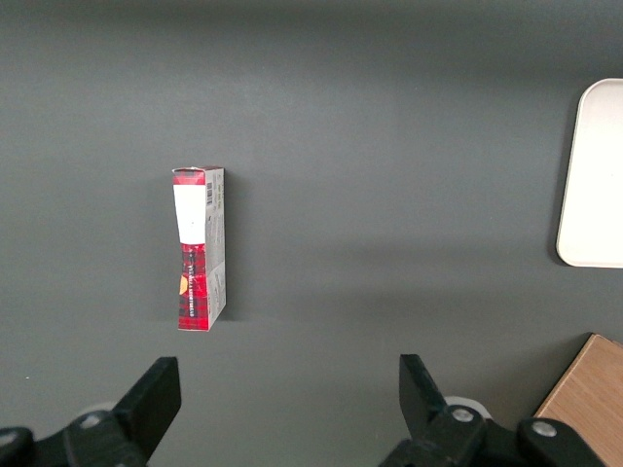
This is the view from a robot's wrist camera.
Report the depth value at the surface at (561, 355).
59.0 cm.
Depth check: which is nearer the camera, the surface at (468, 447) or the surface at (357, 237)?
The surface at (468, 447).
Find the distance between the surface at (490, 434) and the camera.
9.7 cm.
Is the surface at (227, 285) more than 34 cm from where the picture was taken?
Yes.
